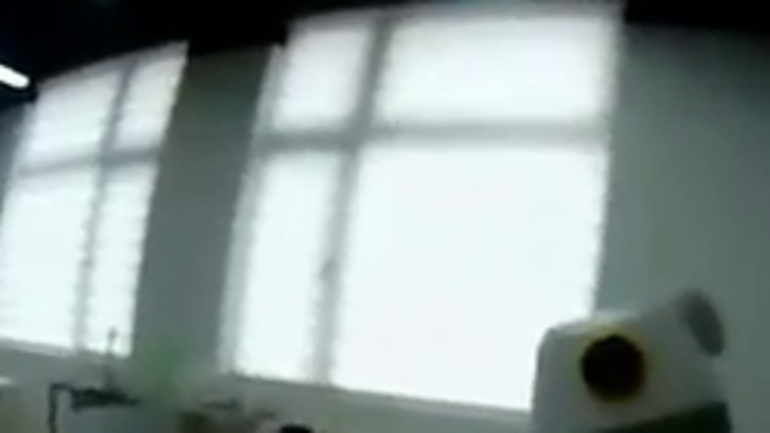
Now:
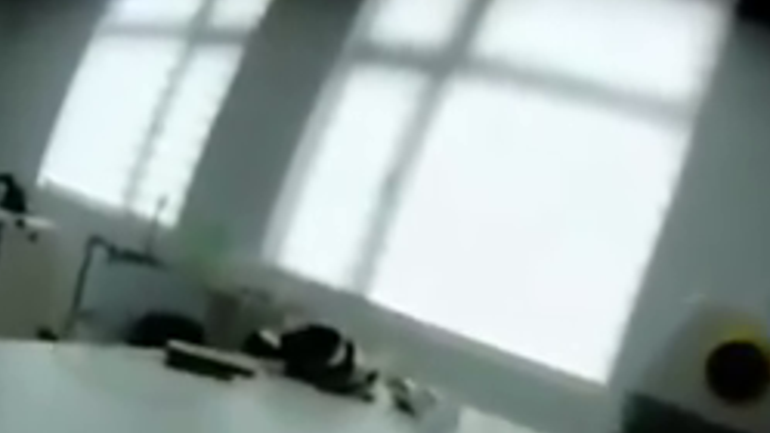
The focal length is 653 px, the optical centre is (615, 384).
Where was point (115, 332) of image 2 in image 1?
out of view
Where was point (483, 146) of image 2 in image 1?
[410, 210]
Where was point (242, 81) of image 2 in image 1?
[161, 197]
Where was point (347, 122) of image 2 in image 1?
[272, 214]
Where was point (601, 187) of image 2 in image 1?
[533, 223]
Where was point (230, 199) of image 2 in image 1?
[177, 317]
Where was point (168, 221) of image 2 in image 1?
[122, 352]
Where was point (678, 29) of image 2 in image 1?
[572, 49]
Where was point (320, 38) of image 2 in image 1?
[227, 137]
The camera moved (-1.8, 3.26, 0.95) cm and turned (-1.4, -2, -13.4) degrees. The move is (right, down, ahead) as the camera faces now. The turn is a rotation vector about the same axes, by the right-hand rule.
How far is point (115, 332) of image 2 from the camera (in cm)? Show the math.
In image 1: out of view, so can't triangulate
Depth ≈ 128.9 cm
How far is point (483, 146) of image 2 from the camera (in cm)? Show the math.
In image 1: (410, 210)
Lens distortion: too large to triangulate
Depth ≈ 253.3 cm
